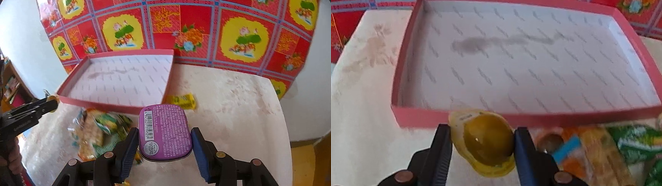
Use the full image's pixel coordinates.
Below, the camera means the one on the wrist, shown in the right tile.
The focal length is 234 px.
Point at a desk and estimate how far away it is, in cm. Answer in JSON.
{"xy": [345, 155], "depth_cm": 15.9}
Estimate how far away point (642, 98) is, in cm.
22.8
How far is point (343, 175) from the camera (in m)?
0.148
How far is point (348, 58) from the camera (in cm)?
22.7
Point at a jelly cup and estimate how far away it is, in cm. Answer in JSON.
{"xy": [488, 144], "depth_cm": 11.1}
